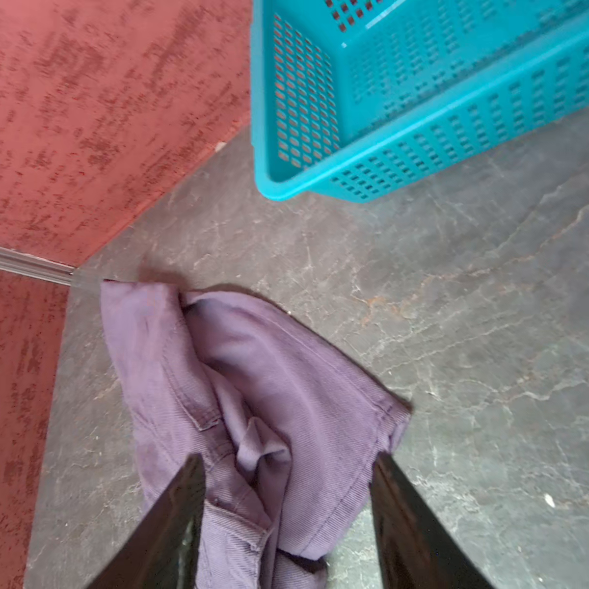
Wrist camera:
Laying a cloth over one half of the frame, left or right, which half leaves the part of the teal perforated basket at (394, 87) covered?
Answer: right
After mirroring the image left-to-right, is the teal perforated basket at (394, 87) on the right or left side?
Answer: left
